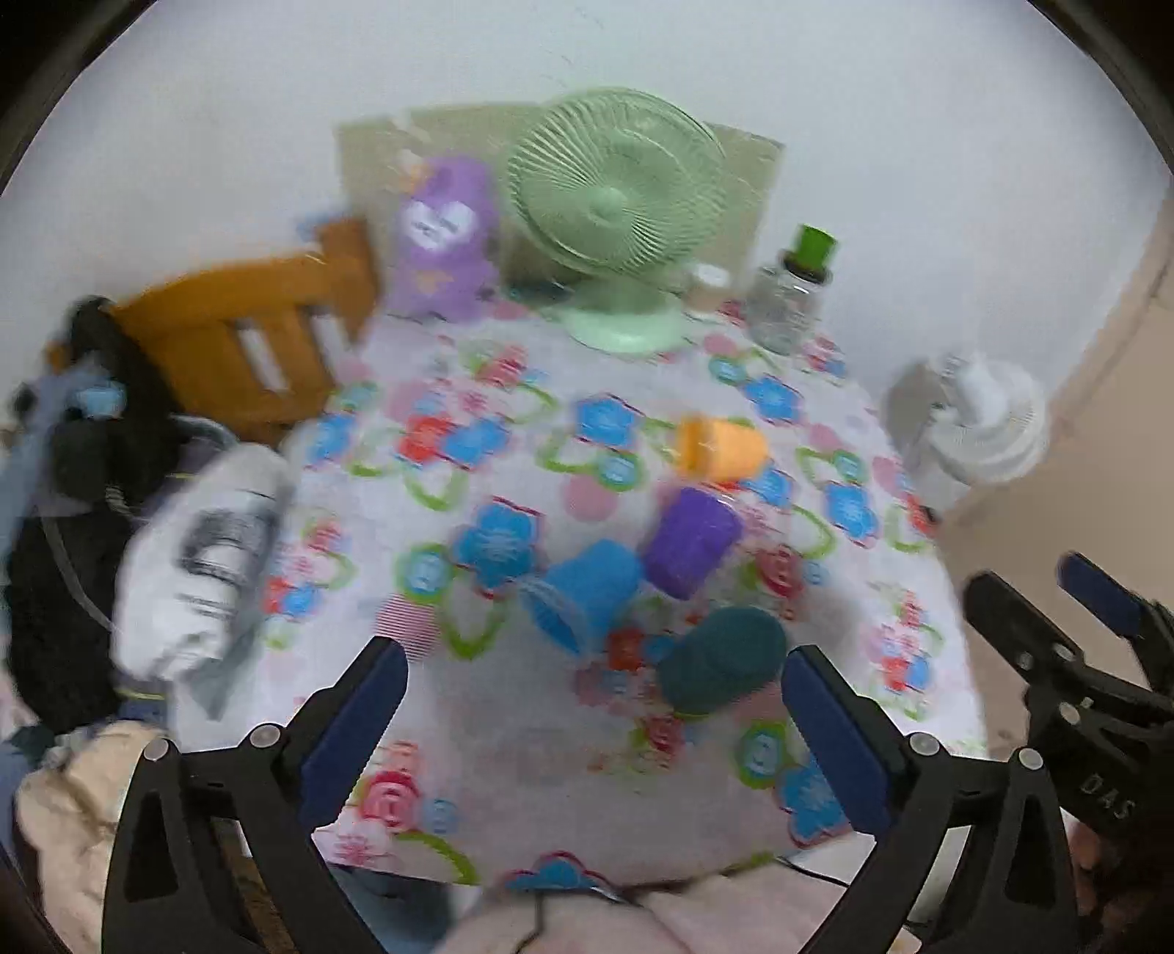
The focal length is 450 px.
1. From the camera's view, would pushing the green desk fan on its left side make it slide toward the green lid?
[A] yes
[B] no
[A] yes
2. Going sideways from the left border of the picture to the green lid, would the path cross the green desk fan's horizontal position?
[A] yes
[B] no
[A] yes
